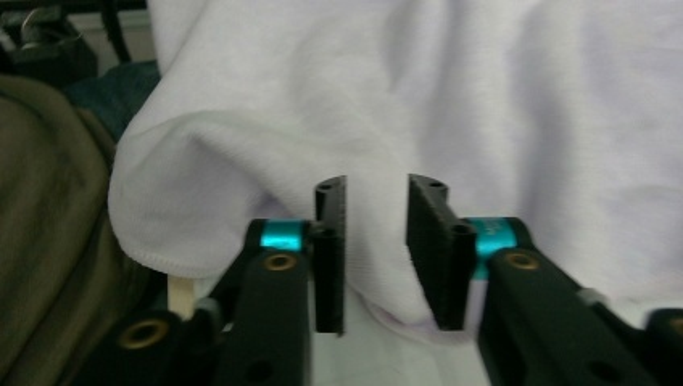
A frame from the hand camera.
Which has the larger distance to the camera, pixel (322, 98) or pixel (295, 18)?
a. pixel (322, 98)
b. pixel (295, 18)
Answer:
b. pixel (295, 18)
Tell which is farther away: pixel (659, 143) or pixel (358, 259).
a. pixel (659, 143)
b. pixel (358, 259)
Answer:
a. pixel (659, 143)
Depth estimate for pixel (503, 39), please.
a. 25 centimetres
b. 14 centimetres
c. 5 centimetres
d. 8 centimetres
Answer:
a. 25 centimetres
Who's closer to the camera, pixel (205, 61) or pixel (390, 314)?
a. pixel (205, 61)
b. pixel (390, 314)
Answer:
b. pixel (390, 314)
